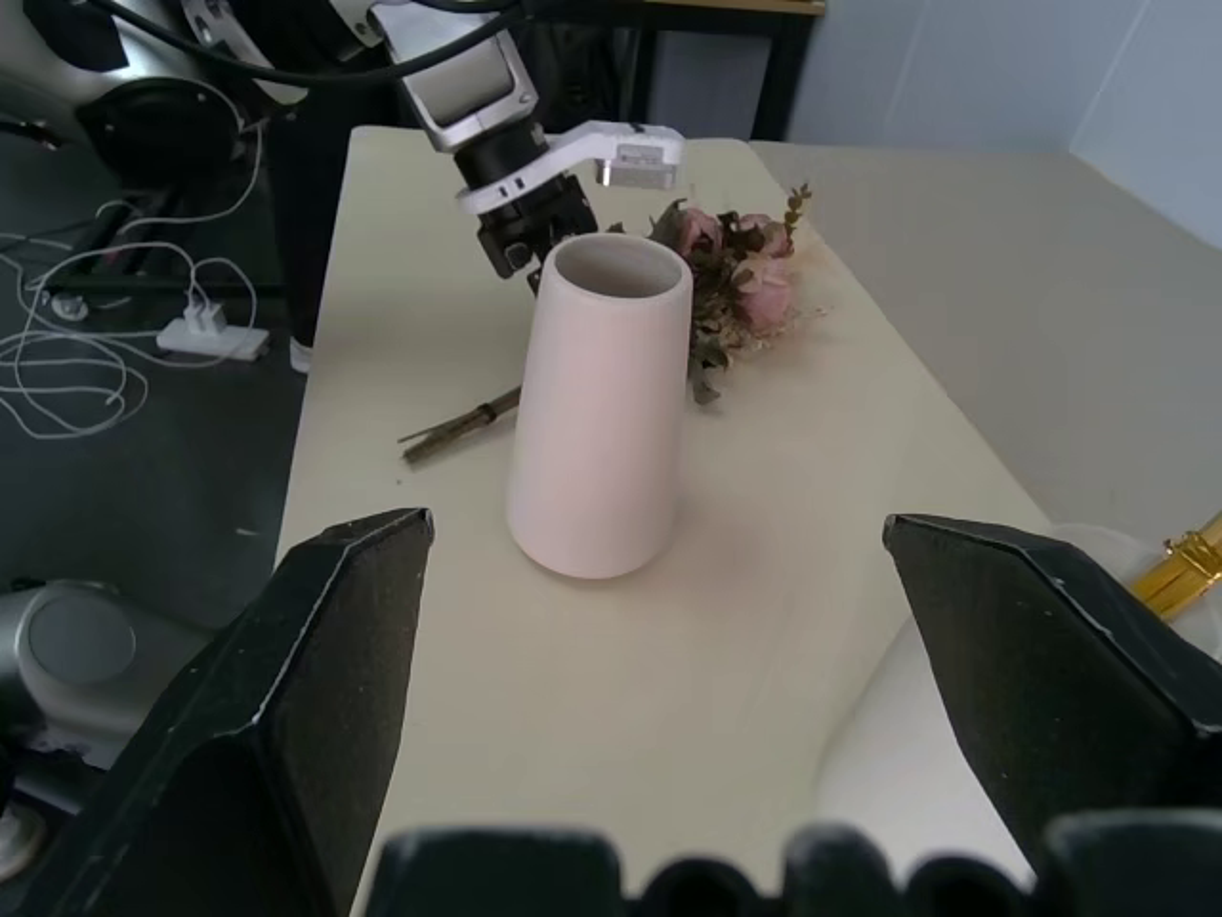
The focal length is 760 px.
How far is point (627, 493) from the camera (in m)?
0.318
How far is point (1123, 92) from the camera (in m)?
0.758
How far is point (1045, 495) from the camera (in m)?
0.444
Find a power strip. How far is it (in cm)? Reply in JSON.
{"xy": [201, 337], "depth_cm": 166.0}
